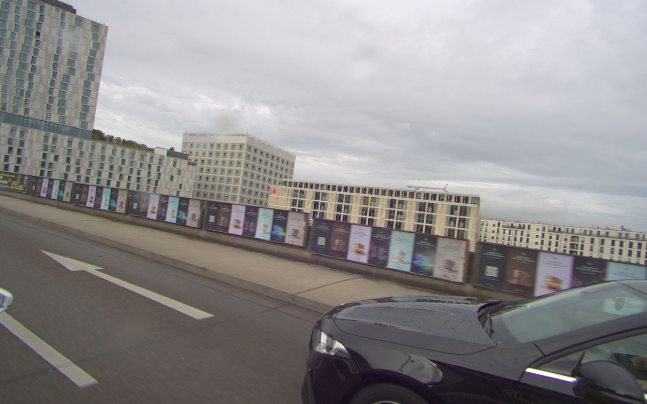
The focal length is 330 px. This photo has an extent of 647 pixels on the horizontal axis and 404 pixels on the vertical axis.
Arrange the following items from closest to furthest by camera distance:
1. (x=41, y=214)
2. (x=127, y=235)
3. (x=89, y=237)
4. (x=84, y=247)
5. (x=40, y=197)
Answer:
1. (x=84, y=247)
2. (x=89, y=237)
3. (x=127, y=235)
4. (x=41, y=214)
5. (x=40, y=197)

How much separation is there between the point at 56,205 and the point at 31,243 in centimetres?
980

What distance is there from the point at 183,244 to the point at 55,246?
8.94 ft

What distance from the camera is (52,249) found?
7.00 meters

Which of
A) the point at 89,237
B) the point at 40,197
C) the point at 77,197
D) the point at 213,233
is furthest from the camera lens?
the point at 40,197

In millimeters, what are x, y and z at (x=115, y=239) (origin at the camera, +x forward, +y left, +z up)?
(8365, 5259, -696)

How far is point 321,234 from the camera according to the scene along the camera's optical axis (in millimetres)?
8556

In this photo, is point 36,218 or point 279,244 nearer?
point 279,244

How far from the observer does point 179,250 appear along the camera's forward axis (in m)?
8.01

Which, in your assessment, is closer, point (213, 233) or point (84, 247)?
point (84, 247)

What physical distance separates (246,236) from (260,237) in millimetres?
612

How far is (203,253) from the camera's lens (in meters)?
8.02

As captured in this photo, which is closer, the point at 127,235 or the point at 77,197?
the point at 127,235

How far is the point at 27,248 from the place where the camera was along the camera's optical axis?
6.70 metres

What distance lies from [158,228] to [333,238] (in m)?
6.82

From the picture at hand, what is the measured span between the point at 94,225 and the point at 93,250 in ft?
12.5

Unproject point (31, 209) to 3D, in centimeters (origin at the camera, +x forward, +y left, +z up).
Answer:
(1272, 1124, 6)

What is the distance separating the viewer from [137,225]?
12.2 meters

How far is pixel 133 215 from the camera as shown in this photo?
12.3 meters

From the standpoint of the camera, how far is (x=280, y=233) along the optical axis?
9.17 m

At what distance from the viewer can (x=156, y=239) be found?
30.6ft

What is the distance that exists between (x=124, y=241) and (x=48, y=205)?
999 centimetres

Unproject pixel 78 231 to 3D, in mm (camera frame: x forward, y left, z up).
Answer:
(9202, 6827, -538)
